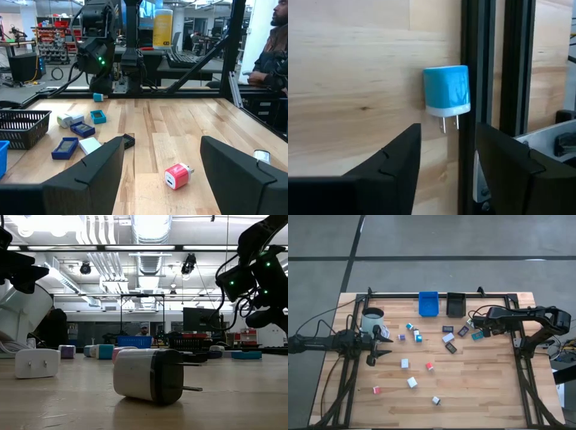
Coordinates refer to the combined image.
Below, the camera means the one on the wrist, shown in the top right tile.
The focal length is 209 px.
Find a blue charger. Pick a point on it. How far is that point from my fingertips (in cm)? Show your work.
Where the fingertips would meet: at (453, 135), depth ≈ 10.9 cm
Blue charger: at (447, 90), depth ≈ 15.2 cm
Forward = object depth − fingertip depth = 15.2 − 10.9 = 4.3 cm
Right of the fingertips ≈ 0.0 cm
Down from the fingertips ≈ -2.6 cm
Distance = √(forward² + right² + down²) = √(4.3² + 0.0² + (-2.6)²) = 5.0 cm
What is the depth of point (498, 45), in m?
0.205
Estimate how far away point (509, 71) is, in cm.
21.2
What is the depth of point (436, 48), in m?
0.178
